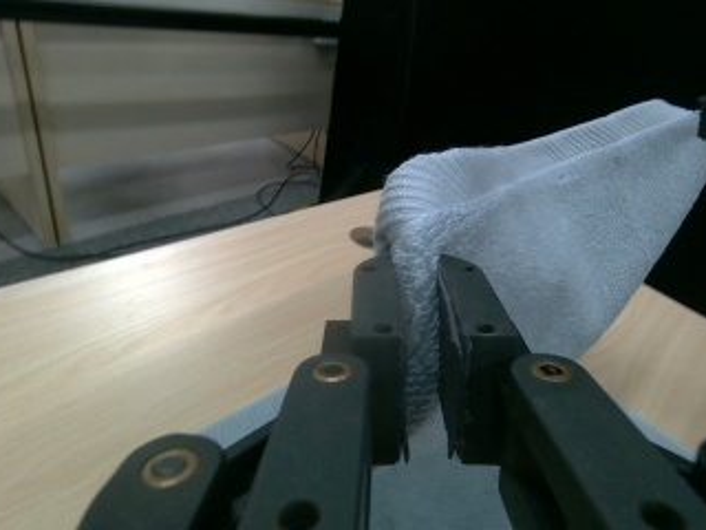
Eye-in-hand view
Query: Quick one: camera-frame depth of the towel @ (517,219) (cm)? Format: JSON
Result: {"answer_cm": 16.7}
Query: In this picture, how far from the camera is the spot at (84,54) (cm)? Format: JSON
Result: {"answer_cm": 124.7}
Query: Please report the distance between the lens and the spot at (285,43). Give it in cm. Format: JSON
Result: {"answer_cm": 166.2}
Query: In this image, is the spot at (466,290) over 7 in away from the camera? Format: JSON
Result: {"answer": false}
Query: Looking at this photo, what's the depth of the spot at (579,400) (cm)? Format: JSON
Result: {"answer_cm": 6.4}
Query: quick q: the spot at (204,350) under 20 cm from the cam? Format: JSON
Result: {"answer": false}
